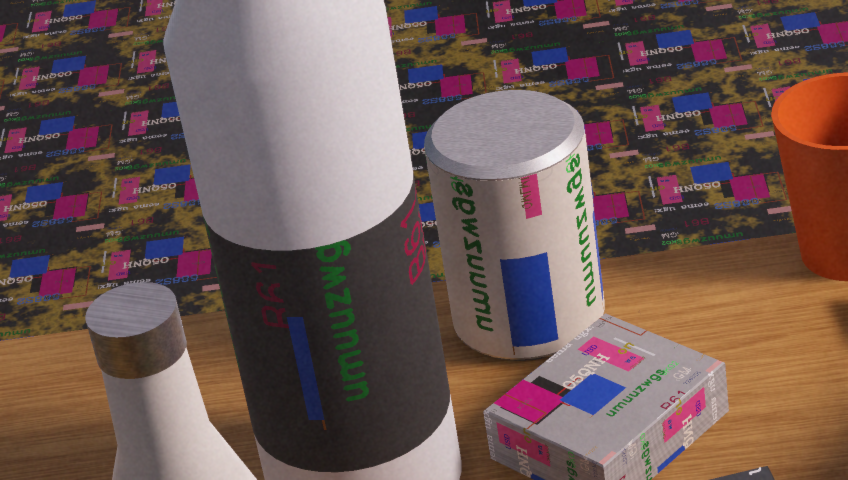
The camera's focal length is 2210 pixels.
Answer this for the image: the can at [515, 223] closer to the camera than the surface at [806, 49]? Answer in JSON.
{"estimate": true}

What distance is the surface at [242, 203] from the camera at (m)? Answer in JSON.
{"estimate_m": 0.866}

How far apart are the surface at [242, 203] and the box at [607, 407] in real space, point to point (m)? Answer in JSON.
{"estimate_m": 0.201}

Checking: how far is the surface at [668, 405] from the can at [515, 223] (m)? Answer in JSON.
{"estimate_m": 0.109}

